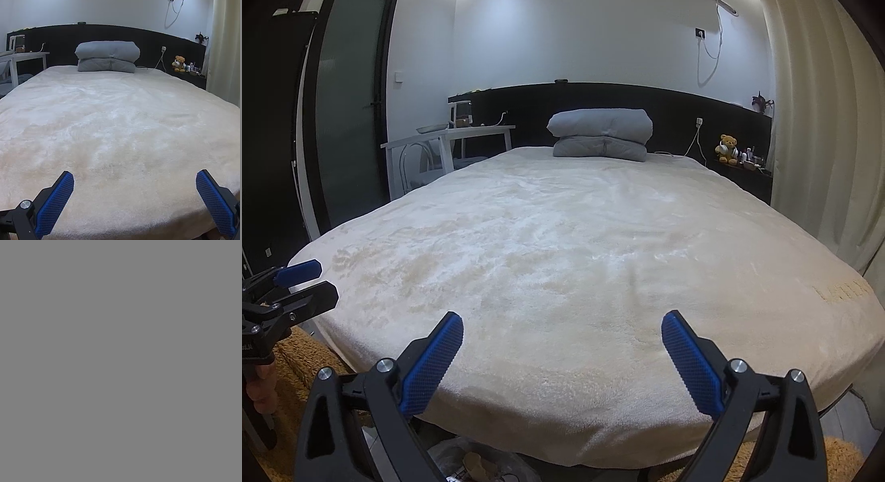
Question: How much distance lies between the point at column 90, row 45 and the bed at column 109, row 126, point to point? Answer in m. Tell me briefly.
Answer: Around 1.37 m, point to point.

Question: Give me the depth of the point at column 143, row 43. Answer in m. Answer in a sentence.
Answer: I'd estimate 1.93 m.

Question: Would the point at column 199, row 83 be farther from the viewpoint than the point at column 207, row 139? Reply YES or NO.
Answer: YES

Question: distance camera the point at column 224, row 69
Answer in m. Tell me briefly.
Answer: About 1.61 m.

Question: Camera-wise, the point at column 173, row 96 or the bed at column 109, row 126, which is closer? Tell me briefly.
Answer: Closer: the bed at column 109, row 126

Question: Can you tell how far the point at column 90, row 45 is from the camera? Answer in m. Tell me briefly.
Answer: Roughly 1.47 m from the viewpoint.

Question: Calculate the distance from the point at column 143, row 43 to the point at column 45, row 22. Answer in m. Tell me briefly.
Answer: ~1.42 m

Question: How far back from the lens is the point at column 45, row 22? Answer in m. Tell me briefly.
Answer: Maybe 1.60 m.

